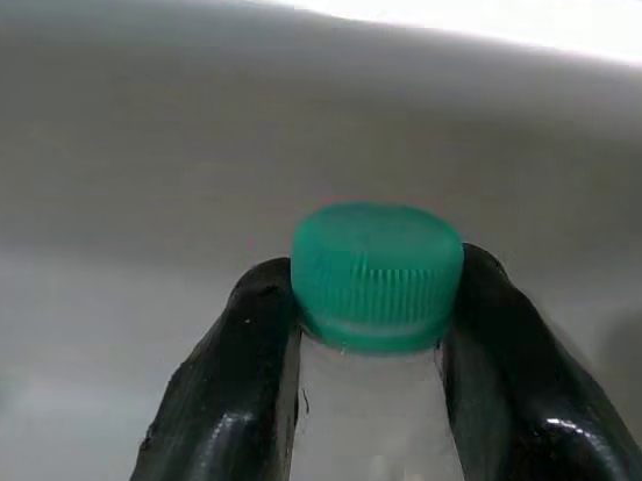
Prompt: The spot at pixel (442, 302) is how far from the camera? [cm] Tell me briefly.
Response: About 7.5cm from the camera.

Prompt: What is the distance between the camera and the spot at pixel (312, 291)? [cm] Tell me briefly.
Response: Somewhere near 7.7cm.

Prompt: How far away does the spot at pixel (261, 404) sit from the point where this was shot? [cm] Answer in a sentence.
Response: The depth is 6.1cm.

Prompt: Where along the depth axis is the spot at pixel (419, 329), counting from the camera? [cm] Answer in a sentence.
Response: I'd estimate 7.2cm.

